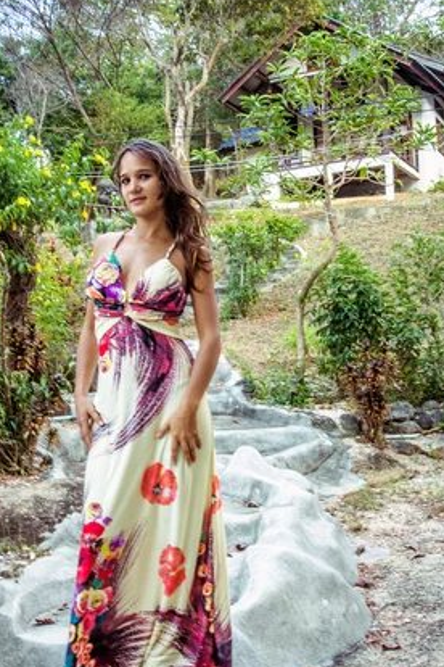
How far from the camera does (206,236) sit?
2758mm

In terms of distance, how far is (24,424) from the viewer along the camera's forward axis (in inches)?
262

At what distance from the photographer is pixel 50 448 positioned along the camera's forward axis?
7.23m

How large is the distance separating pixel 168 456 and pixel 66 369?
588cm

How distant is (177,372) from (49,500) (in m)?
3.21

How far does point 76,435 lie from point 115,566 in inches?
209

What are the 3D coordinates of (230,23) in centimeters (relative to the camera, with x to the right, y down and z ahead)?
(19, -697, 2060)

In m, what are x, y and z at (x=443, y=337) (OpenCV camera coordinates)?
(2.78, 0.05, 11.30)

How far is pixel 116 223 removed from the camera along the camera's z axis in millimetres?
8099

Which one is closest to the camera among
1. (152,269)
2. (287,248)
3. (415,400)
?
(152,269)

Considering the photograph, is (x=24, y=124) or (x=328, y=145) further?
(x=328, y=145)

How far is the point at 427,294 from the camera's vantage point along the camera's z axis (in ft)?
34.7

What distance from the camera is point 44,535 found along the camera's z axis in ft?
17.3

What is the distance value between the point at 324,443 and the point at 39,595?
443cm

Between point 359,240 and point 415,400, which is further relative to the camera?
point 359,240

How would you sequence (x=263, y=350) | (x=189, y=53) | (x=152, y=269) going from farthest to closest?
1. (x=189, y=53)
2. (x=263, y=350)
3. (x=152, y=269)

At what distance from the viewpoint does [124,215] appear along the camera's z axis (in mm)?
8372

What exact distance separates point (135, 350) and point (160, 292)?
0.18 m

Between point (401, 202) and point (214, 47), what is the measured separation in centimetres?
575

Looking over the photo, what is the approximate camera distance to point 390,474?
816cm

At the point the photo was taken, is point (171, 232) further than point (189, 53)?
No

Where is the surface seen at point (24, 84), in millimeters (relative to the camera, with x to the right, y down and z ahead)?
(-5001, -6290, 22955)

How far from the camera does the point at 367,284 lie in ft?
32.1
